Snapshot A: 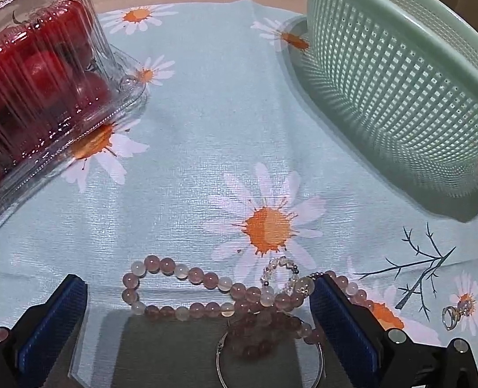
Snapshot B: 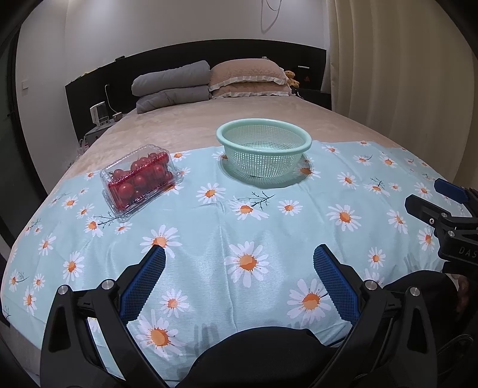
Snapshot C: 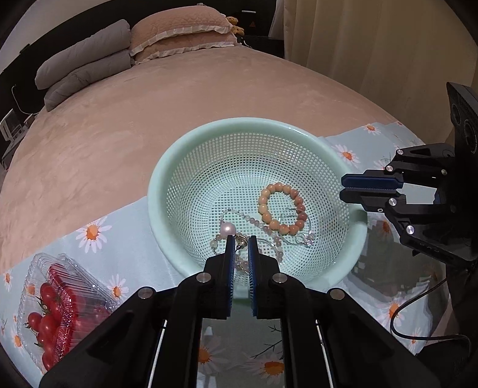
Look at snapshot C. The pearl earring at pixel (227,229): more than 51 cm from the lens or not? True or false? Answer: false
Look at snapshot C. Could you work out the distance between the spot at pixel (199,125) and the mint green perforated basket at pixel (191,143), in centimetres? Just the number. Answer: 16
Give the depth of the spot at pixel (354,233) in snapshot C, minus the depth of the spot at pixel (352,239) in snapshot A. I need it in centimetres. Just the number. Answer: 3
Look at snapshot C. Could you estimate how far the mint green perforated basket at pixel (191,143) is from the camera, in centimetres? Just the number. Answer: 19
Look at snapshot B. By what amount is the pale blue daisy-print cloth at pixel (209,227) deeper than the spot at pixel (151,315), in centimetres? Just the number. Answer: 11
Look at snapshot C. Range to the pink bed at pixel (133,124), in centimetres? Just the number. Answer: 35
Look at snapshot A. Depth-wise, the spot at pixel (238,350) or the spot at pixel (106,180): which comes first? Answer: spot at pixel (238,350)
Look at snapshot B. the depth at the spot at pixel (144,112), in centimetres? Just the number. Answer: 121
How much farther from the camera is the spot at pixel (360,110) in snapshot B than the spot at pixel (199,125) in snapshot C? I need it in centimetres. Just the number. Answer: 91
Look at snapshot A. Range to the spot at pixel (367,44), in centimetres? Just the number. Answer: 9
